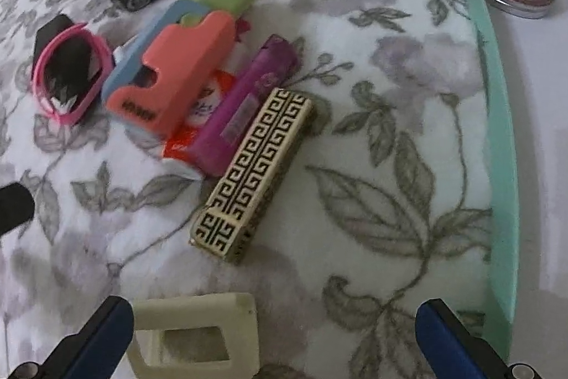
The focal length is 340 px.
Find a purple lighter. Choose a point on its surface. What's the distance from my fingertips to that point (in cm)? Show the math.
Where the fingertips would meet: at (274, 293), depth ≈ 12.9 cm
Purple lighter: at (276, 60), depth ≈ 15.7 cm
Forward = object depth − fingertip depth = 15.7 − 12.9 = 2.8 cm
Right of the fingertips ≈ 0.1 cm
Down from the fingertips ≈ -10.5 cm
Total distance = √(forward² + right² + down²) = √(2.8² + 0.1² + (-10.5)²) = 10.9 cm
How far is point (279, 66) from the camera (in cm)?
15.9
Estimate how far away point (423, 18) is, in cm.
16.6
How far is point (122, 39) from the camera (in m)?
0.211
